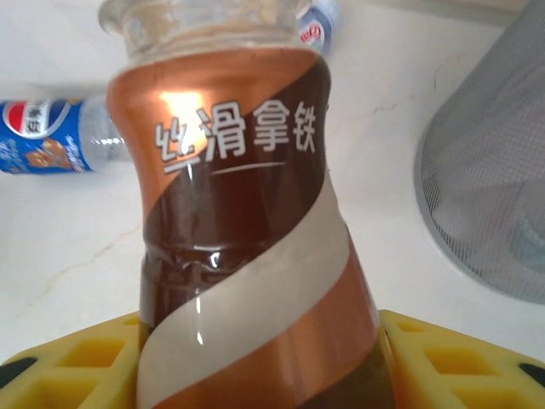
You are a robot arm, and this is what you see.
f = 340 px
more distant: the spot at pixel <189, 216> or the spot at pixel <343, 159> - the spot at pixel <343, 159>
the spot at pixel <172, 149> camera range - 2.4 inches
true distance the spot at pixel <442, 370> to the spot at pixel <53, 359> - 3.0 inches
more distant: the spot at pixel <78, 143> or the spot at pixel <442, 370> - the spot at pixel <78, 143>
